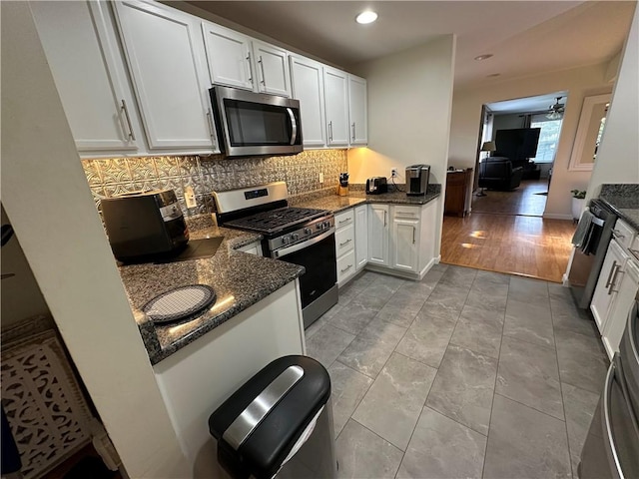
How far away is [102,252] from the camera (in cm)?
53

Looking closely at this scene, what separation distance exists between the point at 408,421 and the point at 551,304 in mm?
1829

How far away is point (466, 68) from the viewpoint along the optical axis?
3.74 metres

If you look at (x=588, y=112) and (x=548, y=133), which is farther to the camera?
(x=548, y=133)

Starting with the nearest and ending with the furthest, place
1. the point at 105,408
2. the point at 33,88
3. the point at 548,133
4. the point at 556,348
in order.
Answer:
the point at 33,88 → the point at 105,408 → the point at 556,348 → the point at 548,133

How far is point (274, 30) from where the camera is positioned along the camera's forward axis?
220 cm

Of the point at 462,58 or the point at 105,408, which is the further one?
the point at 462,58

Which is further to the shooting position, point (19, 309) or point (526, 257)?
point (526, 257)

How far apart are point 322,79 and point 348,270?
72.5 inches

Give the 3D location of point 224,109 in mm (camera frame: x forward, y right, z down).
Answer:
(1635, -594, -811)

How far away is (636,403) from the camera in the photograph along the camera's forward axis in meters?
0.76

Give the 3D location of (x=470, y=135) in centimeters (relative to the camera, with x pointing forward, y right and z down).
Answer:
(525, 302, -209)

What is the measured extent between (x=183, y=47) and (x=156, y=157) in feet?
2.14

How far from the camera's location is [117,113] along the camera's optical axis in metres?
1.28

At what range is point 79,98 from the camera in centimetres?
117

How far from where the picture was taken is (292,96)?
2.15m

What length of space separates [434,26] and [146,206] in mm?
2636

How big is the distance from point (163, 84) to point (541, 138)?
12546 millimetres

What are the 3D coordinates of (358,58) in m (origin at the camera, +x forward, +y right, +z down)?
(2.87, 0.43, -1.98)

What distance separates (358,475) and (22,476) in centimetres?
115

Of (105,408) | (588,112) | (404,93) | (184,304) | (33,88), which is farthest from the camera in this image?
(588,112)

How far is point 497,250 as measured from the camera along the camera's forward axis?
346cm

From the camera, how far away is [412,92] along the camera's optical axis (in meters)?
2.75
